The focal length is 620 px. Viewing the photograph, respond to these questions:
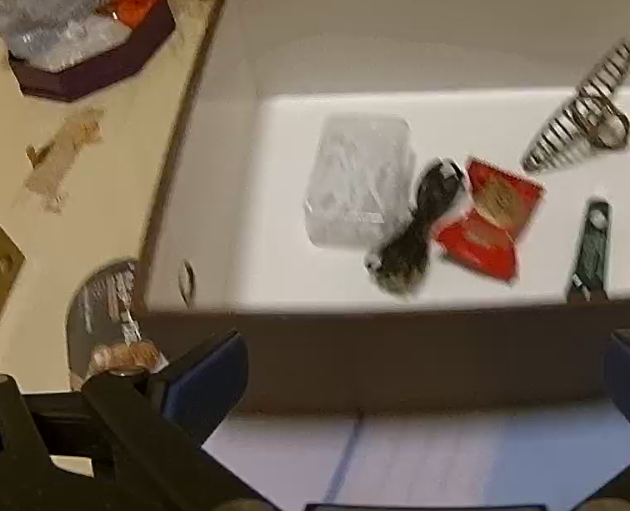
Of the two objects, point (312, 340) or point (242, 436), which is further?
point (242, 436)

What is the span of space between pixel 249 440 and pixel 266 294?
9.4 cm

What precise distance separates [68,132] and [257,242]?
660mm

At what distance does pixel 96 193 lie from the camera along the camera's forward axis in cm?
84.7

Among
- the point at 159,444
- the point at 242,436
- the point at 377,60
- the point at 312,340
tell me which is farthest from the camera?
the point at 377,60

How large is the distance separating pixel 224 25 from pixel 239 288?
6.55 inches

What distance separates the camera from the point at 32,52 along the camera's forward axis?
0.969 meters

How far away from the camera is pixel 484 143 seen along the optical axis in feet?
1.392

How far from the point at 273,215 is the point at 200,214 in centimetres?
8.7

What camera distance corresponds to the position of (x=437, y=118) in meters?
0.442

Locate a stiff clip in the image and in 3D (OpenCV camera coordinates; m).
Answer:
(584,111), at (0.178, -0.095, 0.378)

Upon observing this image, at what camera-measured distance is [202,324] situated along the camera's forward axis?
249mm

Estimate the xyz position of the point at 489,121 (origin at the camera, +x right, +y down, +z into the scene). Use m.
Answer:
(0.126, -0.097, 0.434)

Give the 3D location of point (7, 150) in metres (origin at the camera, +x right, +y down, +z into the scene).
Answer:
(-0.517, -0.158, 0.935)

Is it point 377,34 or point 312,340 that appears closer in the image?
point 312,340

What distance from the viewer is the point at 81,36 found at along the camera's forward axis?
3.134 ft

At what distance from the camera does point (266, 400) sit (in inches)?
12.64

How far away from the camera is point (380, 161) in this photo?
393 millimetres
